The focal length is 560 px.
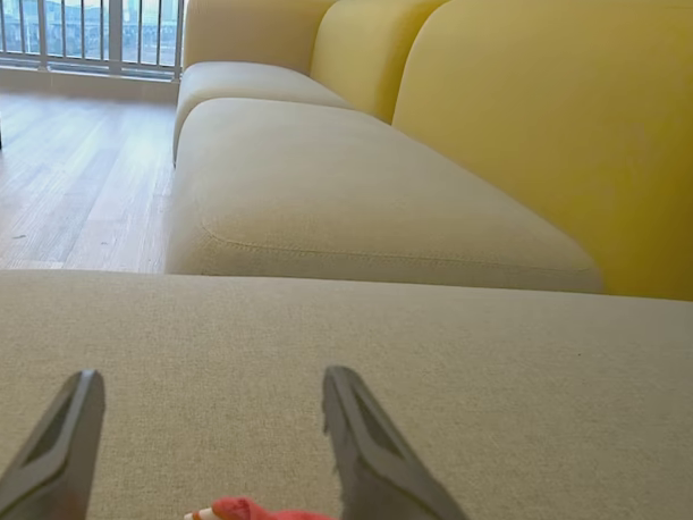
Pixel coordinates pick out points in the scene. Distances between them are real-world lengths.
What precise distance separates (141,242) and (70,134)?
53.31 inches

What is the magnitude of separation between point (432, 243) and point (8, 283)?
50.9 centimetres

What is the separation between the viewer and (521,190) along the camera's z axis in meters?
1.10

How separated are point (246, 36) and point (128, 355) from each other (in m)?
2.77

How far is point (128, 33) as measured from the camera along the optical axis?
370.2 centimetres

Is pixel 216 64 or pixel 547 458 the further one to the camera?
pixel 216 64

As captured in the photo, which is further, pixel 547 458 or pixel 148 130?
pixel 148 130

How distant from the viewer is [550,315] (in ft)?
1.65

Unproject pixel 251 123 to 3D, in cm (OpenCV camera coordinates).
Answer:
(-21.3, -30.4, 127.0)

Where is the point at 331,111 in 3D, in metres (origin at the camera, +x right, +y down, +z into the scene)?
(-0.047, -0.396, 1.596)

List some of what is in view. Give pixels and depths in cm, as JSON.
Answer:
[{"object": "yellow-backed sofa", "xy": [618, 133], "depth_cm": 90.9}]

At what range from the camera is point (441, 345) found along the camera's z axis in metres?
0.41

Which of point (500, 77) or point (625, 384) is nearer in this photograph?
point (625, 384)

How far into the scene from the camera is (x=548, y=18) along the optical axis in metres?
1.14

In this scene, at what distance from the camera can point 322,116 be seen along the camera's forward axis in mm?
1488

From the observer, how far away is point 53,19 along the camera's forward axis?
3.54m

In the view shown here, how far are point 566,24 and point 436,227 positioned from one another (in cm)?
52.9

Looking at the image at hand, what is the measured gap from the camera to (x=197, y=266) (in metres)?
0.68
